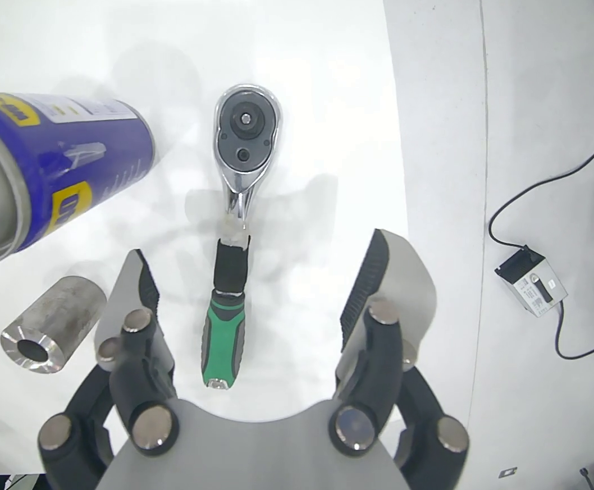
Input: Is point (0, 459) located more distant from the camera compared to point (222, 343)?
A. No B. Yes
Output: B
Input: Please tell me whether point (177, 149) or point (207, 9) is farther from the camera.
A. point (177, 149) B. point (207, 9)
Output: A
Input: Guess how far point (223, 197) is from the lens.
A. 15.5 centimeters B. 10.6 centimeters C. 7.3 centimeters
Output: A
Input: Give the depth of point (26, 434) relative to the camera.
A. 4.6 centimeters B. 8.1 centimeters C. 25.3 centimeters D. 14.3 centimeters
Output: C
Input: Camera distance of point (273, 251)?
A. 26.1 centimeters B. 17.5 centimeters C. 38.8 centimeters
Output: B
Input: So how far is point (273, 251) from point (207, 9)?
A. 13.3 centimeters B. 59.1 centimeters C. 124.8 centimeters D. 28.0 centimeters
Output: A
